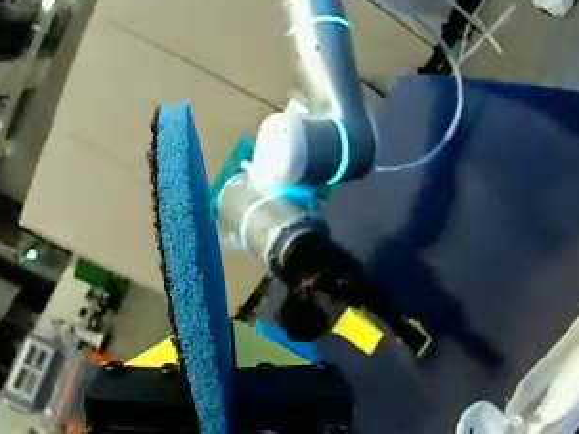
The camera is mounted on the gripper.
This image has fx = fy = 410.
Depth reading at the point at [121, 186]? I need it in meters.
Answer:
About 2.38 m.
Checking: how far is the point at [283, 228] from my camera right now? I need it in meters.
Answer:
About 0.49 m.
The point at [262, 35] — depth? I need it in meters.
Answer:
About 1.99 m.
